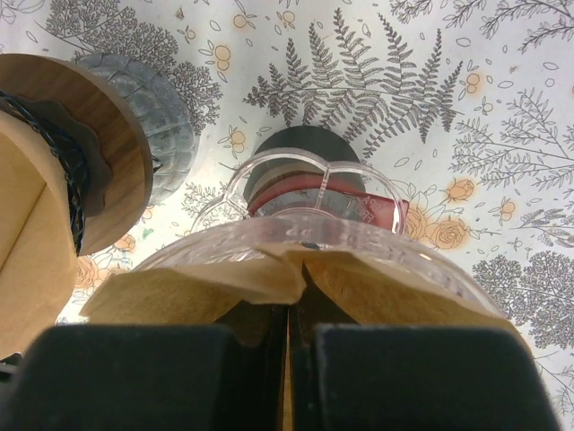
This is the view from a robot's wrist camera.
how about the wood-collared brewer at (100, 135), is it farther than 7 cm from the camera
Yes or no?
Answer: Yes
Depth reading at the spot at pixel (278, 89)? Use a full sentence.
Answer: The spot at pixel (278, 89) appears at a camera distance of 25.7 cm.
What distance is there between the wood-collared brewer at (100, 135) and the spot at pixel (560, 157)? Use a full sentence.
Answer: Between the wood-collared brewer at (100, 135) and the spot at pixel (560, 157), the distance is 32.1 cm.
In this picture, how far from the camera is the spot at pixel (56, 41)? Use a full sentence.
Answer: Measured from the camera, the spot at pixel (56, 41) is 24.7 cm away.
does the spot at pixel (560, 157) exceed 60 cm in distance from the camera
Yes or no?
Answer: No
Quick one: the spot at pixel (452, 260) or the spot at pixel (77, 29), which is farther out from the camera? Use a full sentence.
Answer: For the spot at pixel (77, 29) versus the spot at pixel (452, 260), the deeper object is the spot at pixel (452, 260).
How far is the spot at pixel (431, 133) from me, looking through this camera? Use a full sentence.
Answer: In camera coordinates, the spot at pixel (431, 133) has a depth of 26.7 cm.
